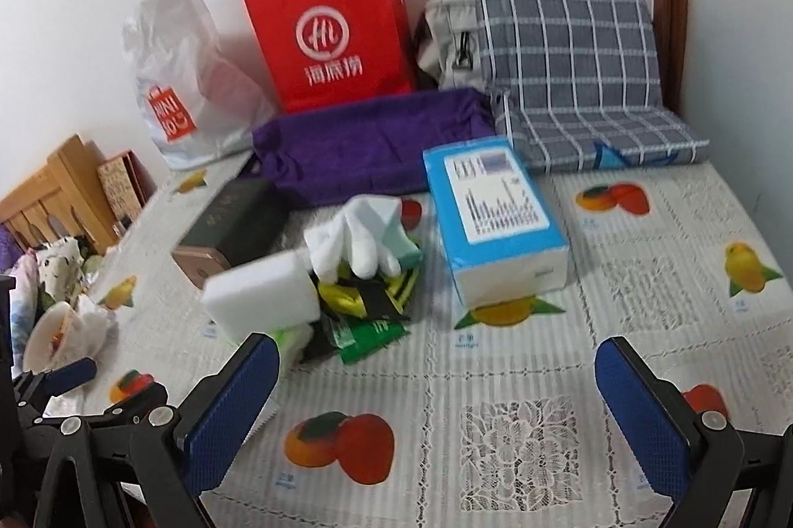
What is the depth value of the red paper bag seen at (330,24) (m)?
0.484 meters
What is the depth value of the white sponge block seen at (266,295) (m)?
0.239 meters
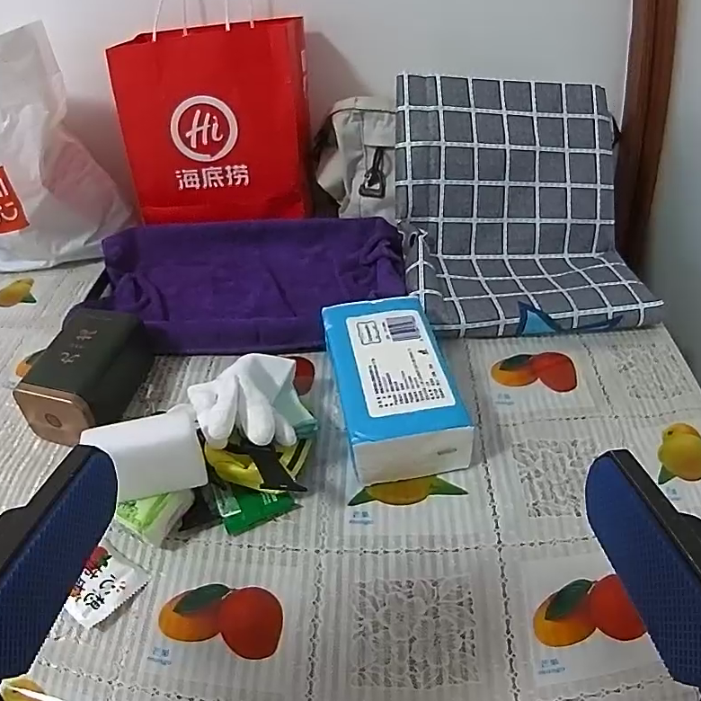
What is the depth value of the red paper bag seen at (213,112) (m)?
0.628 meters
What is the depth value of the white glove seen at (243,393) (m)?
0.398 meters
